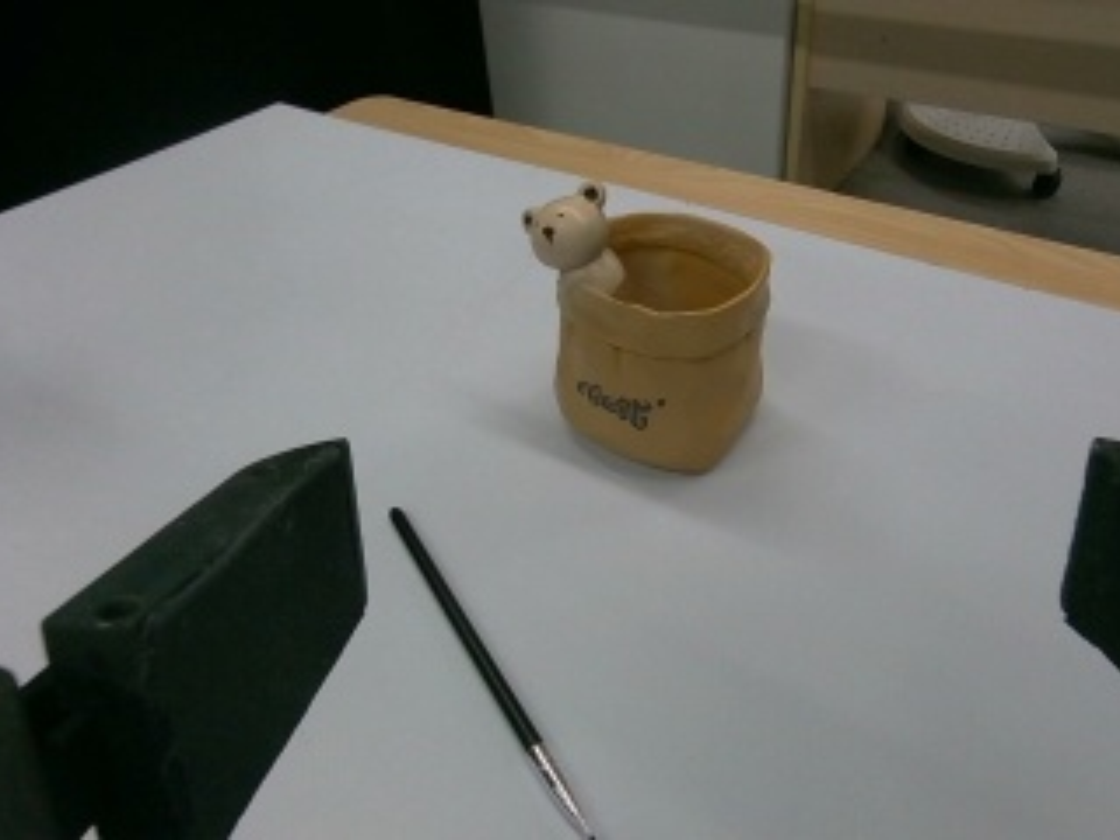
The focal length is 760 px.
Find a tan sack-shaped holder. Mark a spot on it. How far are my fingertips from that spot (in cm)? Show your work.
Where the fingertips would meet: at (702, 464), depth ≈ 11.2 cm
Tan sack-shaped holder: at (663, 341), depth ≈ 25.7 cm
Forward = object depth − fingertip depth = 25.7 − 11.2 = 14.5 cm
Right of the fingertips ≈ -0.2 cm
Down from the fingertips ≈ -3.3 cm
Distance = √(forward² + right² + down²) = √(14.5² + (-0.2)² + (-3.3)²) = 14.9 cm
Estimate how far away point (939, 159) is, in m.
1.91
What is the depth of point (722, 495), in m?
0.29
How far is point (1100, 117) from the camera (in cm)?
125.5
